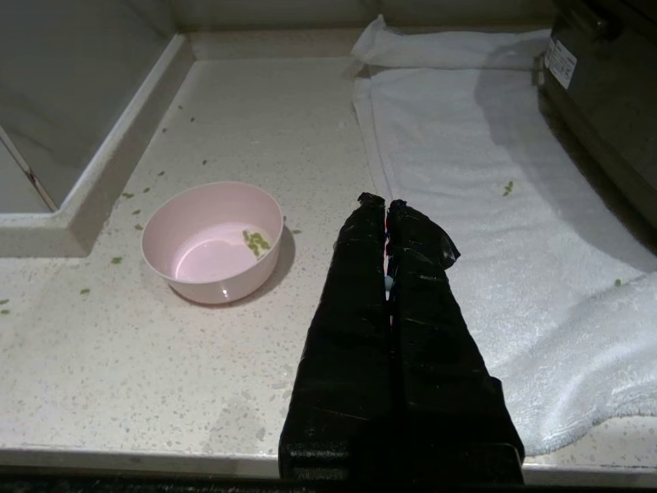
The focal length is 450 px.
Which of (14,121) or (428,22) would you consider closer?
(14,121)

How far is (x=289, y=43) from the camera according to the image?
0.675 meters

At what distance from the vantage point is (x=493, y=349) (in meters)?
0.329

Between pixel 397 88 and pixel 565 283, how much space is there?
0.334 meters

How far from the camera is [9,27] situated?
0.356 metres

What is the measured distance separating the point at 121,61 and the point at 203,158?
0.142m

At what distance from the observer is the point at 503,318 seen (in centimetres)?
34.8

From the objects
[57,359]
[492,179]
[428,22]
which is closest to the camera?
[57,359]

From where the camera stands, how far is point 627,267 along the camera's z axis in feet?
1.209

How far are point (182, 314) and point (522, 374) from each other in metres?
0.267

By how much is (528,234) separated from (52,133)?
0.432 meters

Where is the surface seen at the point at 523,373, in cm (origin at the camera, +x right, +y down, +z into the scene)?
(13.7, 9.0, 31.3)

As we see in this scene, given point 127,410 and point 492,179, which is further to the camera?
point 492,179

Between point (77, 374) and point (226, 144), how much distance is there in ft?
0.969

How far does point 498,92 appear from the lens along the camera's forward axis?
55.8 centimetres

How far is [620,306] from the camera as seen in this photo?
339 millimetres

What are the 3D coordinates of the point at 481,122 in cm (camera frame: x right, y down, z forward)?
(17.9, -14.5, 52.8)

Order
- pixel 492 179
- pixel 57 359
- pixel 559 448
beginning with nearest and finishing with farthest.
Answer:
pixel 559 448
pixel 57 359
pixel 492 179

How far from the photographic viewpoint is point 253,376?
1.093 feet

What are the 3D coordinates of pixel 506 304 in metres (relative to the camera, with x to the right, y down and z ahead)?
(0.142, 0.047, 0.357)

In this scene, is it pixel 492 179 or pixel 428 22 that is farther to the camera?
pixel 428 22

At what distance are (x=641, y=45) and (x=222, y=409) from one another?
40.9cm

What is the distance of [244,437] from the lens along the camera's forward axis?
0.304m
